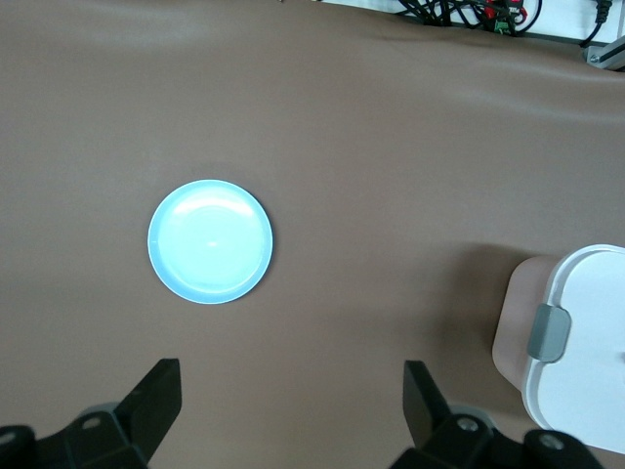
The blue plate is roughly 18.5 cm across.
